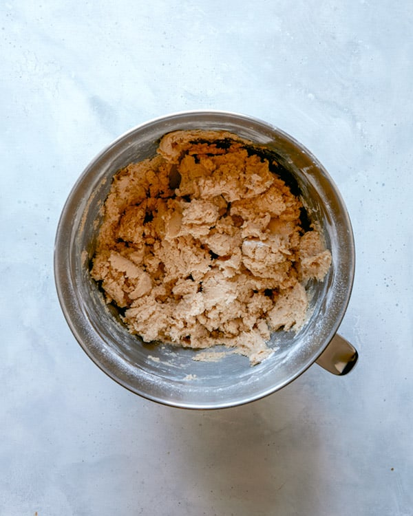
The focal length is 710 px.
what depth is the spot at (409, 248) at 63.8 centimetres
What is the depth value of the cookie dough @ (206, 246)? 59.5 centimetres
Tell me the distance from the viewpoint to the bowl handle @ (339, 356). 55.5 centimetres
